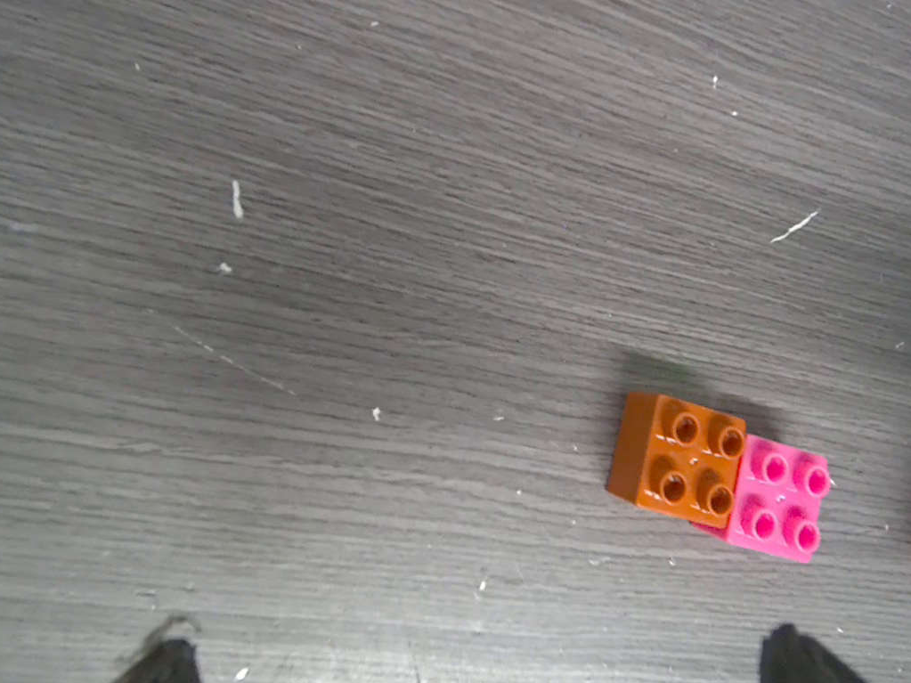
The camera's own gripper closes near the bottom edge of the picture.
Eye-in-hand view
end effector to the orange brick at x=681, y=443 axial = 7.7 cm
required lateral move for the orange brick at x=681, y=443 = right
